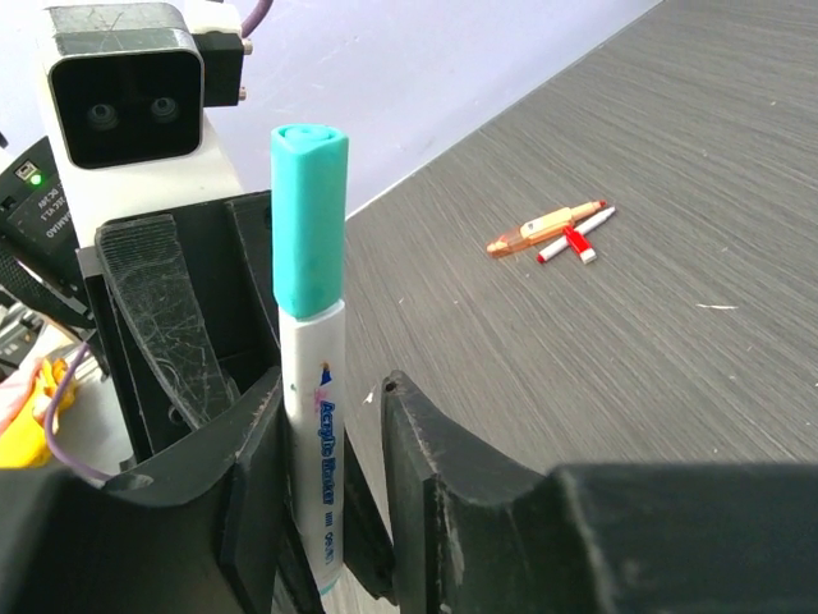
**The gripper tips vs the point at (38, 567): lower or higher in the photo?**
higher

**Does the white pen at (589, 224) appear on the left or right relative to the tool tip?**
right

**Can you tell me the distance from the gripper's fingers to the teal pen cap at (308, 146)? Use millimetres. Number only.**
80

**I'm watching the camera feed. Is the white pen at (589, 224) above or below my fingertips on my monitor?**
above

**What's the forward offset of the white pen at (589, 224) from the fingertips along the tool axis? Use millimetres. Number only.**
304

